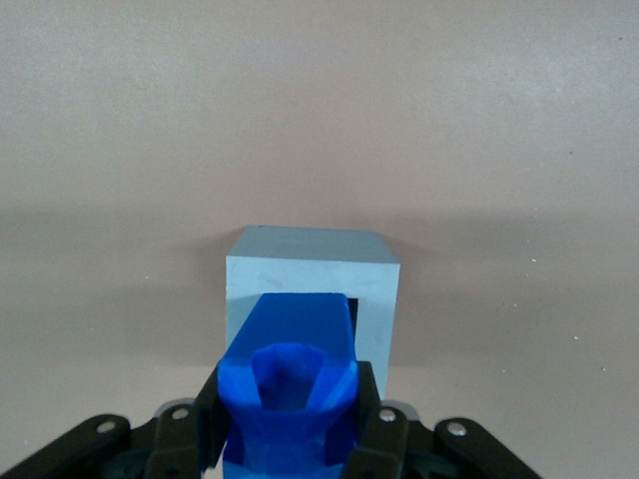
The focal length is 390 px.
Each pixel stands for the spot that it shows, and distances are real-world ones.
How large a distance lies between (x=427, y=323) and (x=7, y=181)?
315 millimetres

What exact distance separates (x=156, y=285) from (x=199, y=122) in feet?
0.398

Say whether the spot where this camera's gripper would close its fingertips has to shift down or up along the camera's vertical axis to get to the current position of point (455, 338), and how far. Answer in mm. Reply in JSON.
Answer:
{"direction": "down", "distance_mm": 25}

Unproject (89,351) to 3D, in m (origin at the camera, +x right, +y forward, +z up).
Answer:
(-0.178, 0.289, -0.085)

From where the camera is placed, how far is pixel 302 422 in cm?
12.2

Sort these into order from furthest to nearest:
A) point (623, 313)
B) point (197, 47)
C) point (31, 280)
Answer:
point (623, 313) → point (31, 280) → point (197, 47)

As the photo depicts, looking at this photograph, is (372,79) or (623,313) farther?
(623,313)

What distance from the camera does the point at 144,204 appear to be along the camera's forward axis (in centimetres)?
26.6

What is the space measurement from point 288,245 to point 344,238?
0.144 ft

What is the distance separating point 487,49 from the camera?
25.4 cm

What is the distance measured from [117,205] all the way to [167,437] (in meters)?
0.212

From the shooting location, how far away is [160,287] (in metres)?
0.281

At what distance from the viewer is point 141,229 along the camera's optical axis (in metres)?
0.270

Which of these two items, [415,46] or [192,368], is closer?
[415,46]

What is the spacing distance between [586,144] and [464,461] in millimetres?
267

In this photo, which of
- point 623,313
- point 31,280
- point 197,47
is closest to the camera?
point 197,47

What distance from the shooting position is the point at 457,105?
261 millimetres

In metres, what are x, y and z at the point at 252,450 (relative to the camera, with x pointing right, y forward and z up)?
(-0.023, 0.123, -0.068)

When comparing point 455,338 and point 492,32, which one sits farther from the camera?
point 455,338

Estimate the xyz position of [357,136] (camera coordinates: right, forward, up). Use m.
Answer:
(0.023, 0.263, 0.071)

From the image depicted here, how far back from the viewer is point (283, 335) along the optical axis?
0.493 feet

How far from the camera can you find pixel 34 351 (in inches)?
11.29

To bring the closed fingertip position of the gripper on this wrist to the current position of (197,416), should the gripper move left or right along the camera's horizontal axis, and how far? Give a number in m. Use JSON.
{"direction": "left", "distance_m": 0.025}

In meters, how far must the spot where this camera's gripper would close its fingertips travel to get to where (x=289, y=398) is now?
0.017

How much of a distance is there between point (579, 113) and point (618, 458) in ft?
0.998

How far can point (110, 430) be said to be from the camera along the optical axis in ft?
0.322

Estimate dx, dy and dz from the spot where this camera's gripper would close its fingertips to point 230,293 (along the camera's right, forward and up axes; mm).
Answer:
(-39, 43, 26)
